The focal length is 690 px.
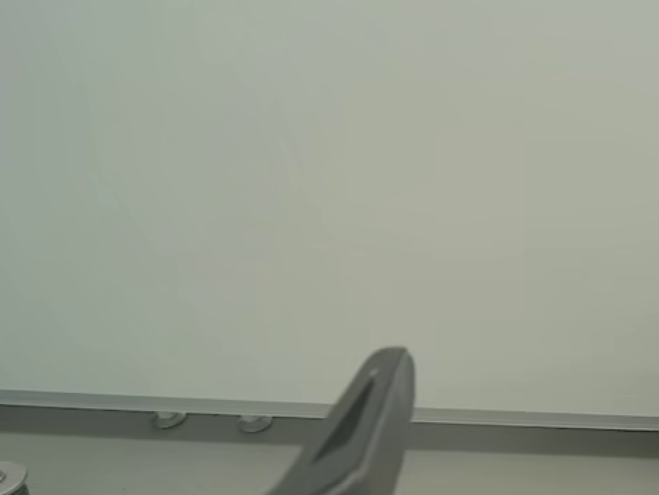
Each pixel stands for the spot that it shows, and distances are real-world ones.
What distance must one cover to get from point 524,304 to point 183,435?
44.9 cm

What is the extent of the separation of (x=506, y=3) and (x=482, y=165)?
0.135 m

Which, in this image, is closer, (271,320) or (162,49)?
(162,49)

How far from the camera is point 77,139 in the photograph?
2.250 feet

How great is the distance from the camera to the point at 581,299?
0.634 meters

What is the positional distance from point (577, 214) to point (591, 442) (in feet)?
1.038

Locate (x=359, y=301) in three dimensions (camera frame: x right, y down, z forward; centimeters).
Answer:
(3.0, 5.4, 69.4)

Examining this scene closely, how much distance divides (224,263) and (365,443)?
629 millimetres

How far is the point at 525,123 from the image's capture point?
0.578 m

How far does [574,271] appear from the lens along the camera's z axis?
2.044 ft

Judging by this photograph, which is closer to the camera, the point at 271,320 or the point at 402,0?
the point at 402,0

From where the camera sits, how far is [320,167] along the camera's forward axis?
25.29 inches

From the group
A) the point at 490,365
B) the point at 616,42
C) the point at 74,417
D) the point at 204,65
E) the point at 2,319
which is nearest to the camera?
the point at 616,42

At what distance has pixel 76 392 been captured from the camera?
0.829 meters

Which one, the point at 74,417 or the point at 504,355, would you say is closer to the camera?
the point at 504,355

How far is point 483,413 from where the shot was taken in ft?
2.367

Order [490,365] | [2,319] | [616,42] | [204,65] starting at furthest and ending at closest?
[2,319], [490,365], [204,65], [616,42]

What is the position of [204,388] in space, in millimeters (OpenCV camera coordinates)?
(-130, 153, 787)

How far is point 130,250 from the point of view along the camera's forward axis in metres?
0.728

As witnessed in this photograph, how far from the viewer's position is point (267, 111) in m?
0.631

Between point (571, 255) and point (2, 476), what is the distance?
580 millimetres

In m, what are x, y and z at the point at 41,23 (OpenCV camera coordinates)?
(-0.224, -0.179, 0.647)

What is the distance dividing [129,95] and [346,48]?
0.193m
